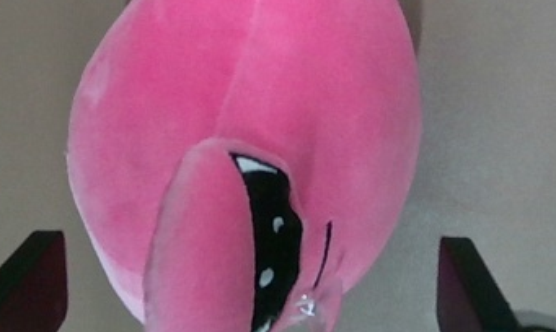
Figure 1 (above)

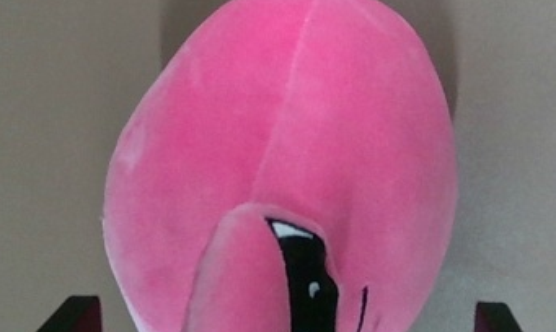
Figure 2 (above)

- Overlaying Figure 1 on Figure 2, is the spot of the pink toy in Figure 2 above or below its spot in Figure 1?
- Below.
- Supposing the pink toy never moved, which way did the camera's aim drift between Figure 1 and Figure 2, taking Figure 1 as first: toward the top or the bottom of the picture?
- The top.
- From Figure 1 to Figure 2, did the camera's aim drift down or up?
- Up.
